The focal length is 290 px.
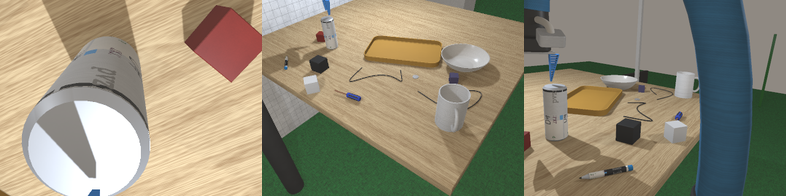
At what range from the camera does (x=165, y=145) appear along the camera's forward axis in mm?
267

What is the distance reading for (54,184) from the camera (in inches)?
4.73

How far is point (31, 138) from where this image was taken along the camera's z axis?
0.112 meters

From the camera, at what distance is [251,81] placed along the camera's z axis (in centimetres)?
24.5

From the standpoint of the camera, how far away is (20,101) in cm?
25.1

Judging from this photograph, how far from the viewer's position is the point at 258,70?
0.241 m

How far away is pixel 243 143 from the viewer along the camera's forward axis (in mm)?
266

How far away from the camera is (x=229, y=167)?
275 mm

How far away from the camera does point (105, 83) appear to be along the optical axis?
11.7cm
